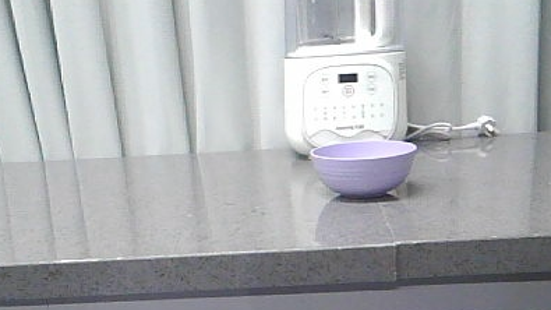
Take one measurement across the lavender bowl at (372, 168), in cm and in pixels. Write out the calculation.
Real span ≈ 11.5 cm
Endpoints: (316, 172), (410, 166)
Span in pixels = √((410 − 316)² + (172 − 166)²) = 94 px
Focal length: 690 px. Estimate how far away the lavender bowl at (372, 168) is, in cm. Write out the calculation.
Distance from the camera = focal length × real span ÷ span in pixels = 690 × 11.5 ÷ 94 = 84.4 cm
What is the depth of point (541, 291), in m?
0.708
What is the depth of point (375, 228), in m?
0.747
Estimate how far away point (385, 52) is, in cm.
109.4
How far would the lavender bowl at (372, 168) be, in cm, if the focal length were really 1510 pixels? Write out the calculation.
Distance from the camera = focal length × real span ÷ span in pixels = 1510 × 11.5 ÷ 94 = 184.7 cm
